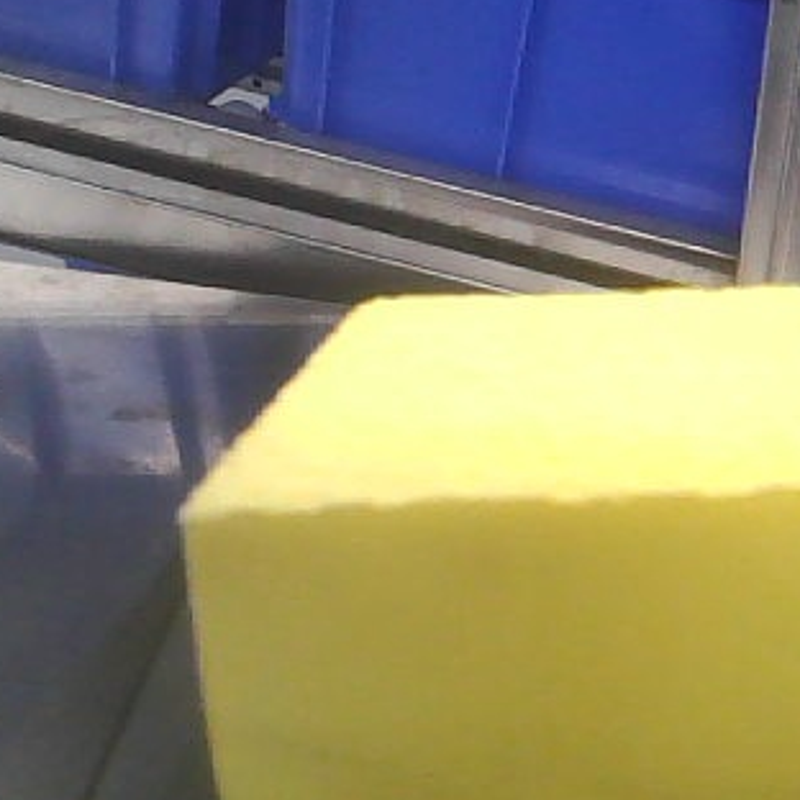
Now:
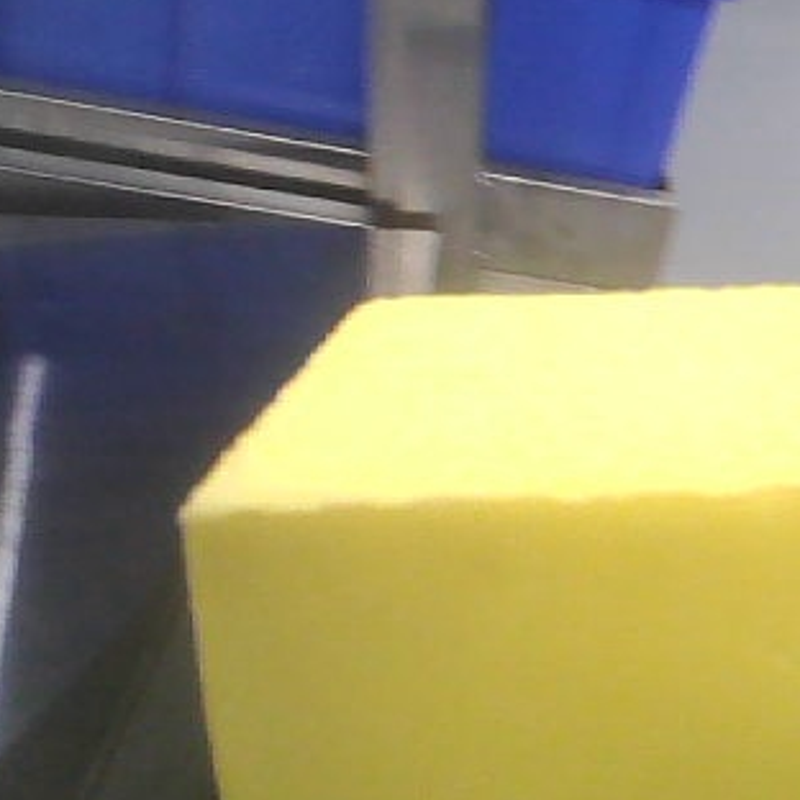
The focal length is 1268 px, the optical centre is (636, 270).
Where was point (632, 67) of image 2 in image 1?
out of view
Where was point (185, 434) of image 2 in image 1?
hidden
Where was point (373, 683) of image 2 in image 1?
moved
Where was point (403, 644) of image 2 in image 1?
moved
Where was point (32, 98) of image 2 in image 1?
[365, 169]
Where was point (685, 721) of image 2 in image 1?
moved
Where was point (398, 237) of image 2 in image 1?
hidden
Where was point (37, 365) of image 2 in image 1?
hidden
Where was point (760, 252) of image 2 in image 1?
out of view
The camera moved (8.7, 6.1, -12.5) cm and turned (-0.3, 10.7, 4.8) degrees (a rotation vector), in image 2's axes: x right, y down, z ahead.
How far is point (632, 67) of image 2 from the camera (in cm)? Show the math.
Same point in image 1: out of view, so can't triangulate
Depth ≈ 78.5 cm
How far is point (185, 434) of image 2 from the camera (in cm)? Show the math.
Same point in image 1: hidden, so can't triangulate
Depth ≈ 53.2 cm
